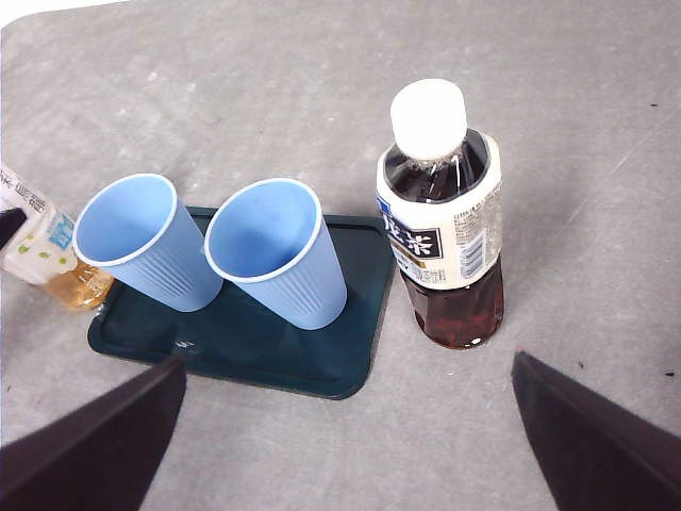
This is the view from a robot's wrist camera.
In the picture, would the black tray at pixel x=232, y=340 be moved right or left to get to the white cap at pixel x=427, y=111? right
right or left: where does the black tray at pixel x=232, y=340 have to go to get to the dark tea bottle at pixel x=438, y=178? right
In camera depth, does carrying the dark tea bottle at pixel x=438, y=178 to the black tray at pixel x=232, y=340 take it farther from the lens or closer to the lens? farther
Picture-wise, does getting the black tray at pixel x=232, y=340 to the white cap at pixel x=427, y=111 require moving it down or up? up
